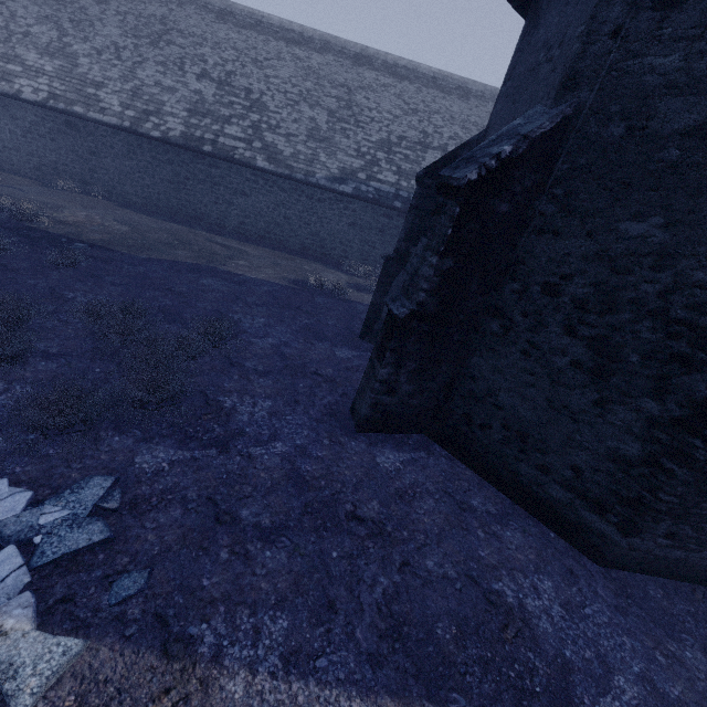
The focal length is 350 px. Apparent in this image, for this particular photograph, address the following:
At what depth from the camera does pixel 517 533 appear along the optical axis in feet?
16.5

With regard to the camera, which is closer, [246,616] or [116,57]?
[246,616]

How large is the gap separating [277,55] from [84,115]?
8845mm

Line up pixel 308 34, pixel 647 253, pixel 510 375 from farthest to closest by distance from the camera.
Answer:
pixel 308 34 → pixel 510 375 → pixel 647 253

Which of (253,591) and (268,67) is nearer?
(253,591)

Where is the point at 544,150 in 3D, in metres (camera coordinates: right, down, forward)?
(2.34, -2.48, 4.33)

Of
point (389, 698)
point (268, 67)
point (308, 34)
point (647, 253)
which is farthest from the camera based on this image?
point (308, 34)

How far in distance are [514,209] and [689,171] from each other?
168 centimetres

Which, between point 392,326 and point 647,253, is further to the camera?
point 392,326

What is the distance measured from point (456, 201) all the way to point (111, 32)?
65.2 feet

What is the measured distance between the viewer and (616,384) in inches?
172

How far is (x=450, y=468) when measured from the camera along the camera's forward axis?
5.85 metres

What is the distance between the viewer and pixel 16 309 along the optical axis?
5.98m

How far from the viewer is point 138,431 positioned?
486 centimetres

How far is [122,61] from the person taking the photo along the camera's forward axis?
1477cm

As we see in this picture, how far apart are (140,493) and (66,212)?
12.6 metres

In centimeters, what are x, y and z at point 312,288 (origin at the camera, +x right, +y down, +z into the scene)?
(-139, -217, 1184)

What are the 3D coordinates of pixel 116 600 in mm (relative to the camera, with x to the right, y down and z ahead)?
(-2103, 2191, 3137)

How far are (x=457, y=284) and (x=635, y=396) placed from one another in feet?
8.36

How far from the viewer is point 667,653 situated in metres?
4.07

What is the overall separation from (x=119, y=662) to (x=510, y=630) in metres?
3.76

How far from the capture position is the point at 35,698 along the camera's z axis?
2520mm

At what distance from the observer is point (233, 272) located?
11.3 meters
